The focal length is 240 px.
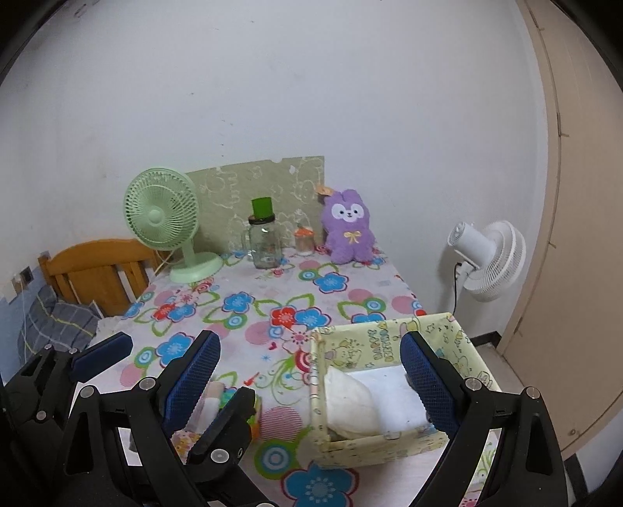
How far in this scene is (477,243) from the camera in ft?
1.985

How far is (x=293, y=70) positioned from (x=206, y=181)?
43.0cm

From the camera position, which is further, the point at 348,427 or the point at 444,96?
the point at 444,96

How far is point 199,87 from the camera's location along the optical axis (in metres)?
0.516

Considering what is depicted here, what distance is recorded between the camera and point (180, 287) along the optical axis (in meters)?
0.585

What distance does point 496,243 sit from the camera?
597 mm

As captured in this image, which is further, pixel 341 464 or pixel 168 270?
pixel 168 270

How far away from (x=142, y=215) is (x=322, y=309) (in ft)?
1.530

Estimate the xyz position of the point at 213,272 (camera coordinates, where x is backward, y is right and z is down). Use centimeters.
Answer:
(-64.3, -27.3, 1.4)

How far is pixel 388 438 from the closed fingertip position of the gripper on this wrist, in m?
0.123

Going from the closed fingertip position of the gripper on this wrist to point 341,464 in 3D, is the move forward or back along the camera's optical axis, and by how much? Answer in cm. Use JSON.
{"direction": "forward", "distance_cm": 4.5}

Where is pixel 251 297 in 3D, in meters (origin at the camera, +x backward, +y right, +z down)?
(-0.527, -0.131, 0.068)

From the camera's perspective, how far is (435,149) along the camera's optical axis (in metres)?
0.642

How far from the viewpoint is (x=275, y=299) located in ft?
1.696

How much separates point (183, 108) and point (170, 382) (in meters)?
0.782

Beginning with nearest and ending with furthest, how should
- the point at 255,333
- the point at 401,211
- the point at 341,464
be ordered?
the point at 341,464, the point at 255,333, the point at 401,211

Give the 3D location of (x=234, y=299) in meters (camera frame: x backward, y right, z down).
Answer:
(-0.524, -0.169, 0.073)

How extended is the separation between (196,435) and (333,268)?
493 millimetres

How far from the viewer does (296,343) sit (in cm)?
39.5

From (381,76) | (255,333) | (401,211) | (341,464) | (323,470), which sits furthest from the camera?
(401,211)

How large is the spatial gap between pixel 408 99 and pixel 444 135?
0.173 m

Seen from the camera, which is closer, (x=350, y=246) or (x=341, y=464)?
(x=341, y=464)

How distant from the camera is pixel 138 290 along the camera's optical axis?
776 millimetres

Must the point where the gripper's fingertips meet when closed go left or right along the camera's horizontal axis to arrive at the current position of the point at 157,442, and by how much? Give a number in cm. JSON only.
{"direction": "left", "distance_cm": 4.4}

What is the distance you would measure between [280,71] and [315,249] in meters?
0.566

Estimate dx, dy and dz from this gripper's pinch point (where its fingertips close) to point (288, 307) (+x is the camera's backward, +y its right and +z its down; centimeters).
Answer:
(-35.9, -4.4, 4.7)

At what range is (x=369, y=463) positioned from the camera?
0.606 feet
